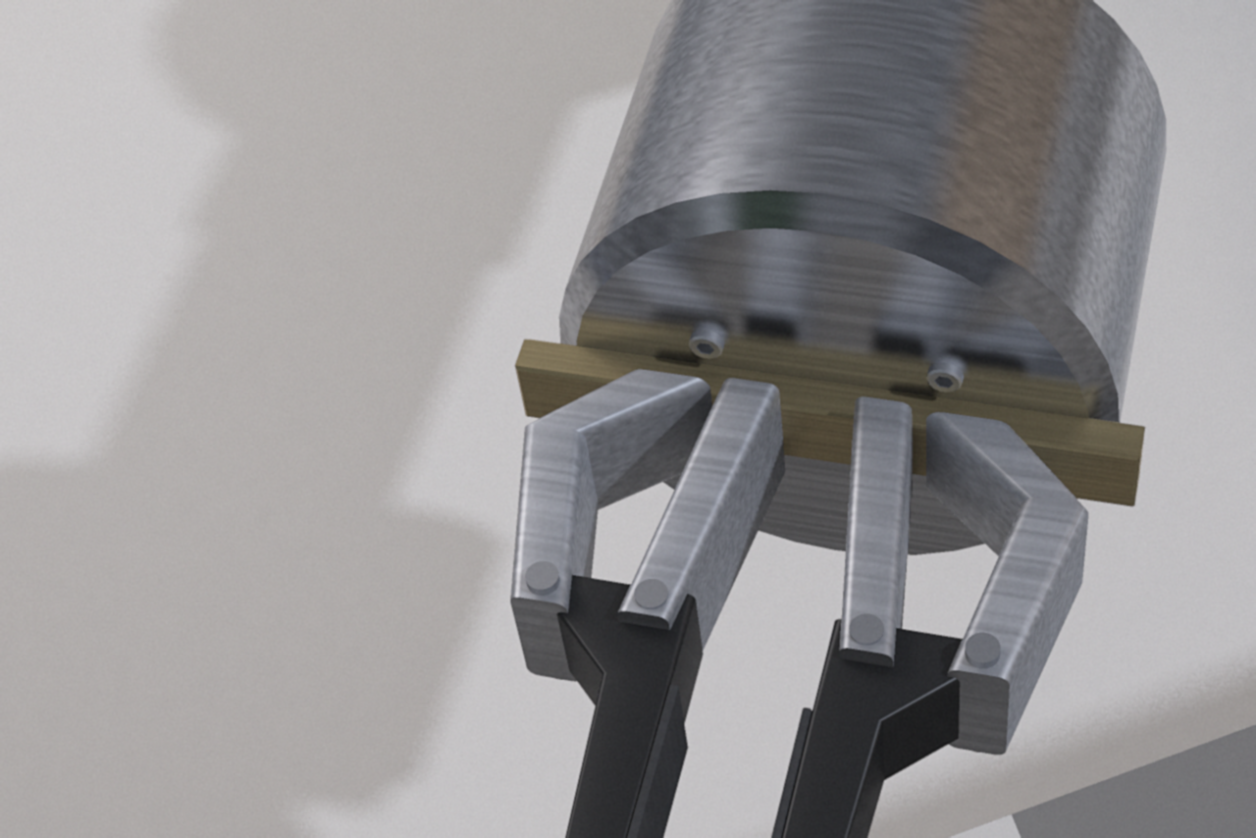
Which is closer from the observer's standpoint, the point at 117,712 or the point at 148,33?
the point at 117,712

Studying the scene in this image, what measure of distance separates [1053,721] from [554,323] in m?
0.164

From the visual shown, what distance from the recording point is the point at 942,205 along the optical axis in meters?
0.321

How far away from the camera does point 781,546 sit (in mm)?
531

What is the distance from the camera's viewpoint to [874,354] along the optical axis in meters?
0.339

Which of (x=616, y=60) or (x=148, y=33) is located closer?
(x=616, y=60)

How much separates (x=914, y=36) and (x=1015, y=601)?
8.0 centimetres

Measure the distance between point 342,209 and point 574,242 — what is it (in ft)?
0.221

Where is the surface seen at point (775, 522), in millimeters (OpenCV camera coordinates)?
(23, 16, 379)

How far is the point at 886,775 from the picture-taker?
0.322 meters

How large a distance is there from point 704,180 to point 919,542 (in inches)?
2.97

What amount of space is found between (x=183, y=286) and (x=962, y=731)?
1.151ft

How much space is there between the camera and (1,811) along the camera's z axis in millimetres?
545

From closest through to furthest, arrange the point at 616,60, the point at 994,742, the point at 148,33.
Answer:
the point at 994,742
the point at 616,60
the point at 148,33

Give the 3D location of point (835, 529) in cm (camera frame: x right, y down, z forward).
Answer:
(3.2, 1.7, 37.6)

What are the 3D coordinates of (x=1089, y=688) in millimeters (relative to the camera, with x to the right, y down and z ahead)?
(93, 54, 491)

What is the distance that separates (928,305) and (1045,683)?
0.608 ft

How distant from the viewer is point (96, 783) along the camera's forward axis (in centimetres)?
54.3

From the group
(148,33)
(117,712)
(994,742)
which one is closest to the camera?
(994,742)

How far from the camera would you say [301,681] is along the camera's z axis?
0.544 metres

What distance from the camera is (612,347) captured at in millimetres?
353

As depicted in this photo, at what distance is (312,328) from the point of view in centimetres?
60.6
